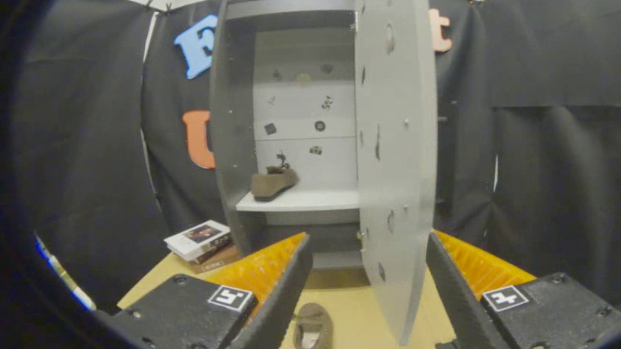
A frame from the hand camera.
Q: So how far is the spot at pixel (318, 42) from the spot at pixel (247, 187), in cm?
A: 22.7 cm
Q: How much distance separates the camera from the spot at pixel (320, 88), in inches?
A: 12.0 in
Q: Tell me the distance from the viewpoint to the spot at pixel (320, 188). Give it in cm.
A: 30.3 cm
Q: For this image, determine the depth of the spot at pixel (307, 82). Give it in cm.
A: 30.3 cm
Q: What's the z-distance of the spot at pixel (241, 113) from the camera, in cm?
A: 27.7 cm
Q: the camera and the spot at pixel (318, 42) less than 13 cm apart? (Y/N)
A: N
